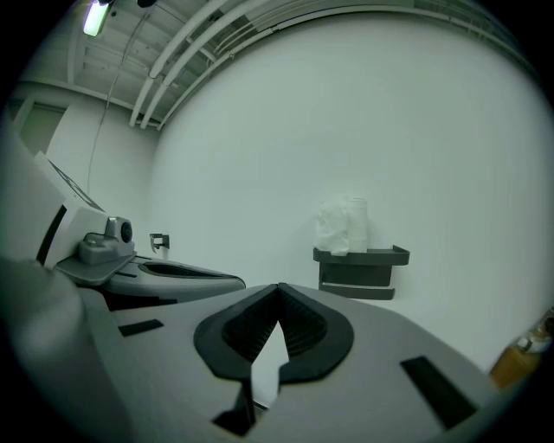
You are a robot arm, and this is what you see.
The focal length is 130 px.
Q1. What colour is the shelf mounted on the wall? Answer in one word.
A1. Black

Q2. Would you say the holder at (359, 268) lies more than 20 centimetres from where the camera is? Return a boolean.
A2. true

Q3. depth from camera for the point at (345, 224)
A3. Close to 20.3 centimetres.

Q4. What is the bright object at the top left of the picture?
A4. It is a ceiling light that is switched on.

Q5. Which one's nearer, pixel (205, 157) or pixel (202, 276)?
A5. The closer one is pixel (202, 276).

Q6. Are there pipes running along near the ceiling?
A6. Yes, there are pipes running along near the ceiling.

